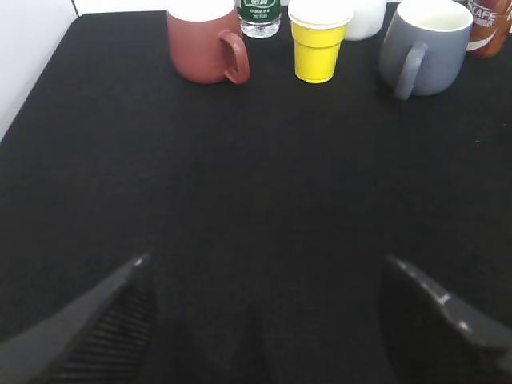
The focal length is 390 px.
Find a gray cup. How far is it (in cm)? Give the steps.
Position in the image: (427, 36)
Endpoints: (385, 38), (462, 59)
Apparent size = √((462 − 385)² + (59 − 38)²) = 80 px
True size ≈ 8.5 cm
Depth = focal length × true size / apparent size = 390 × 8.5 / 80 = 41.4 cm
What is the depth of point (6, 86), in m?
0.479
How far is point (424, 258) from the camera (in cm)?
31.5
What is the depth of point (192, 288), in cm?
30.2
